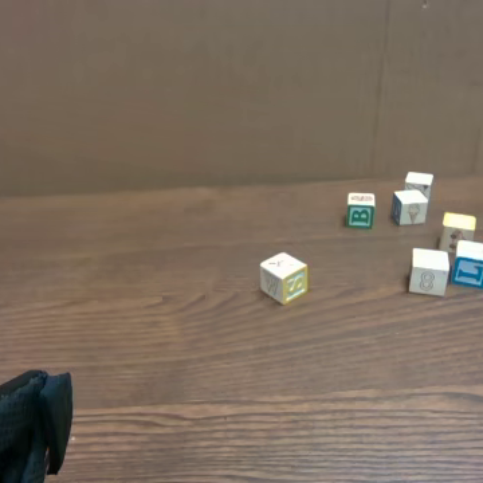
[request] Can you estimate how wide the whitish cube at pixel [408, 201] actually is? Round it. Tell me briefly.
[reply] 0.04 meters or so.
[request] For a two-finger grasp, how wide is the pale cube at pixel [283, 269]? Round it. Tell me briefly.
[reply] It measures about 0.04 meters.
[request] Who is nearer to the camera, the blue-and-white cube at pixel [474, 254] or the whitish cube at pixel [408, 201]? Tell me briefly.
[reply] The blue-and-white cube is closer.
